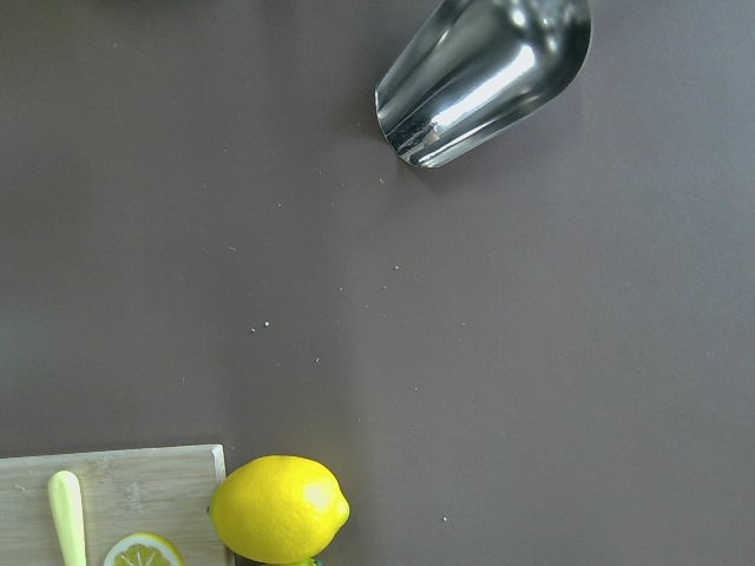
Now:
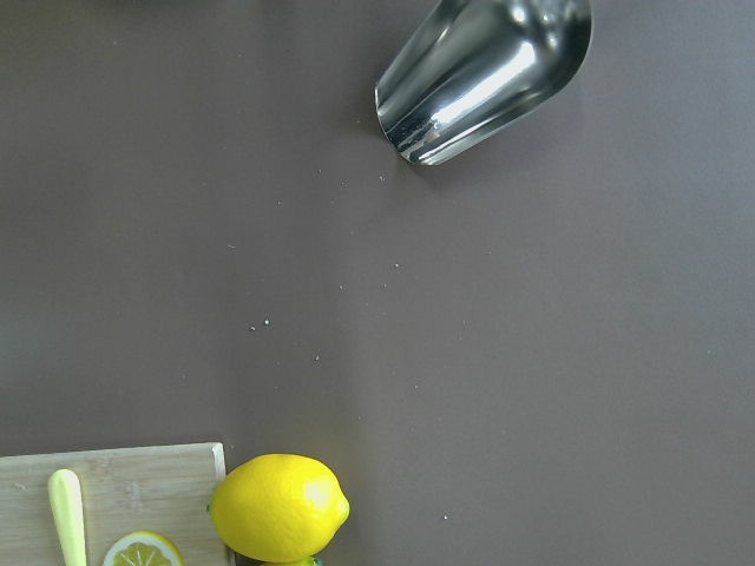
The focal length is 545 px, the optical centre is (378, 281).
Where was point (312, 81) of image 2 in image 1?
[312, 84]
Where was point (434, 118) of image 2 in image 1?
[434, 121]
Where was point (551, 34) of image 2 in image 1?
[551, 37]
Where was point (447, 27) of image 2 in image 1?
[448, 30]
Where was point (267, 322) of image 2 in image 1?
[267, 324]
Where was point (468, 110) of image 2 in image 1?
[468, 112]
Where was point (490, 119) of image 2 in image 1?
[490, 122]
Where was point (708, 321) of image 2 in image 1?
[707, 323]
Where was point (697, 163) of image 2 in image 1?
[696, 165]
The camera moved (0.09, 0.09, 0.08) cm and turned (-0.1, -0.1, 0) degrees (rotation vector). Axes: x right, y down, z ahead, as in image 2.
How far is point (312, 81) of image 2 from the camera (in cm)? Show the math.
Same point in image 1: (312, 84)
Lens distortion: small
Without the rotation = (312, 84) rotated by (0.1, 0.1, 0) degrees = (313, 83)
Shift in y = 83 − 81 = 2 px, too small to triangulate
Depth by eye ≈ 39.1 cm
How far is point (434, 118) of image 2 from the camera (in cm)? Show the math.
Same point in image 1: (434, 121)
Lens distortion: small
Without the rotation = (434, 121) rotated by (0.1, 0.1, 0) degrees = (435, 120)
Shift in y = 120 − 118 = 2 px, too small to triangulate
Depth by eye ≈ 36.5 cm
